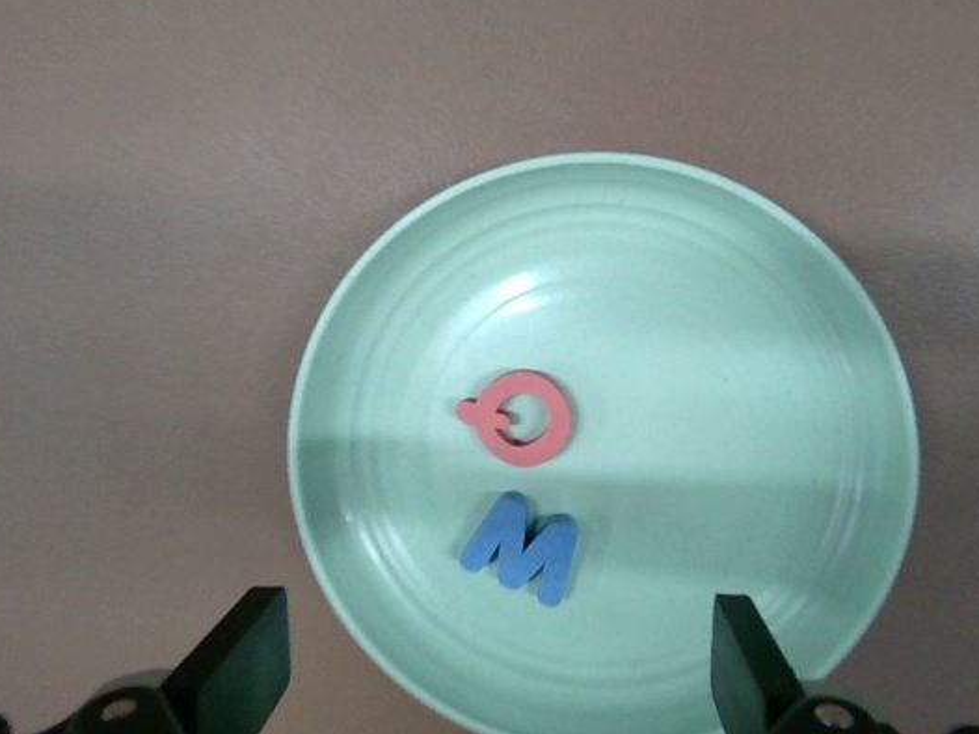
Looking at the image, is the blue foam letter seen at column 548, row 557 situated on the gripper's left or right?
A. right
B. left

A. right

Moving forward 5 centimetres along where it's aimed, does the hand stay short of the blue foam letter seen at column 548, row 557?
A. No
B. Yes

B. Yes

